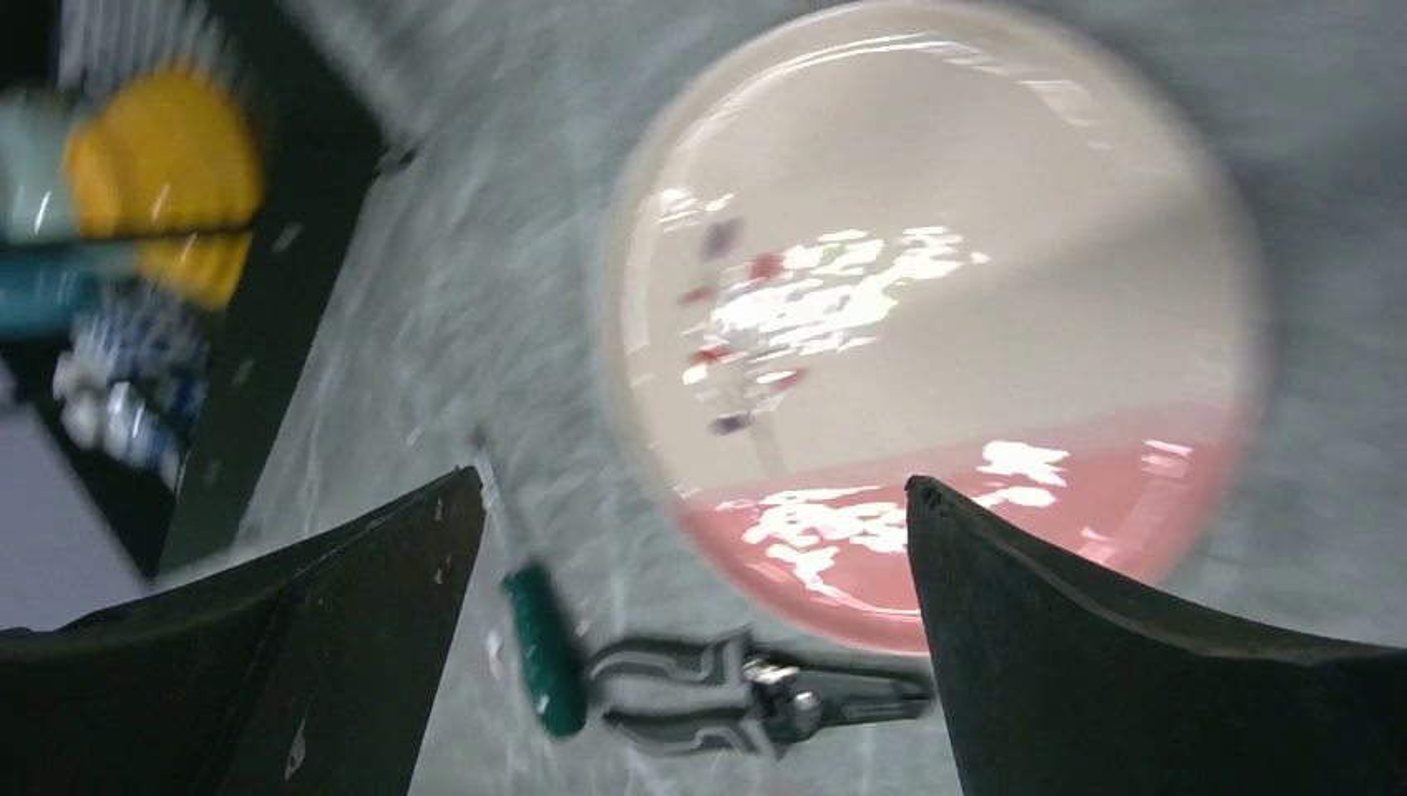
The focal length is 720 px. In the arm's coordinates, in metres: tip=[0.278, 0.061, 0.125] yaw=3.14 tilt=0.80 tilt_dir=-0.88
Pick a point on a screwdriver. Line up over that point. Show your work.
Screwdriver: at (550, 659)
Going straight down, the gripper lands at: (886, 372)
Offset right in the picture ≈ -0.157 m
Offset up in the picture ≈ -0.164 m
Picture right, in the arm's axes = (cos(yaw), sin(yaw)) = (cos(3.14), sin(3.14)) = (-1.000, 0.002)
Picture up, in the arm's axes = (-sin(yaw), cos(yaw)) = (-0.002, -1.000)
Move = offset right · picture right + offset up · picture up = -0.157 · (-1.000, 0.002) + (-0.164) · (-0.002, -1.000) = (0.157, 0.164) m
Goal = tip + move = (0.278, 0.061) + (0.157, 0.164) = (0.435, 0.225) m
Length of the move = √(0.157² + 0.164²) = 0.227 m
Already lined up (within 0.02 m)? 0.227 ≥ 0.02, so no
